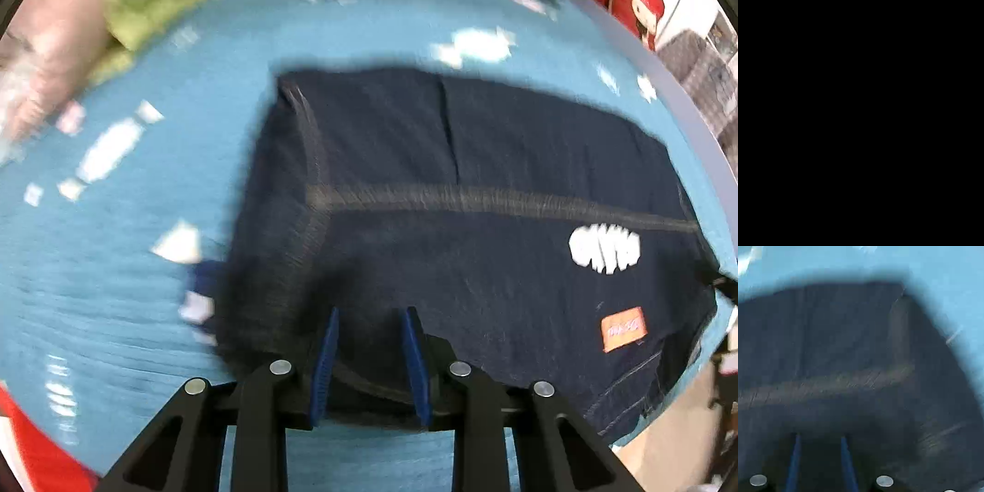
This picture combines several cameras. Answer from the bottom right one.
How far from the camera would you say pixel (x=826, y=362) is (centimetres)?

22.5

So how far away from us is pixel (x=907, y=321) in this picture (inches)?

10.0

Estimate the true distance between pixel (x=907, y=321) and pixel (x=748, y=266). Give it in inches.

12.6

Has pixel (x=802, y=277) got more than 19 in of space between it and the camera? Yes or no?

No

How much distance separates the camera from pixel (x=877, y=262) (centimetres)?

34.1

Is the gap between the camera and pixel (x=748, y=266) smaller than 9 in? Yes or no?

No

